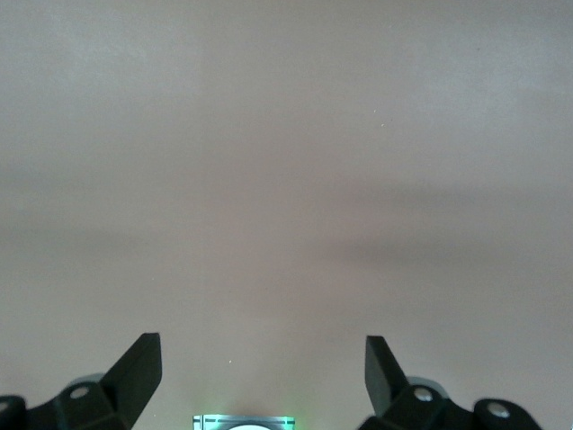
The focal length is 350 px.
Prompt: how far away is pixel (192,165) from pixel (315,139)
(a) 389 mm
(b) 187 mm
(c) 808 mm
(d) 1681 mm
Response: b

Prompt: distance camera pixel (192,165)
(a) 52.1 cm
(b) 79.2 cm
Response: a

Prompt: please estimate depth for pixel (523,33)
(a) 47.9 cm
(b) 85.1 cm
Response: a

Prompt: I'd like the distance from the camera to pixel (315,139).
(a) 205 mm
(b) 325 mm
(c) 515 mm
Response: c

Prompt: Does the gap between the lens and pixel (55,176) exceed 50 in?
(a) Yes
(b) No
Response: b

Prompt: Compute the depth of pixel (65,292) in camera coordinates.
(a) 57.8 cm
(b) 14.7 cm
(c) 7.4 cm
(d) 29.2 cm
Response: a

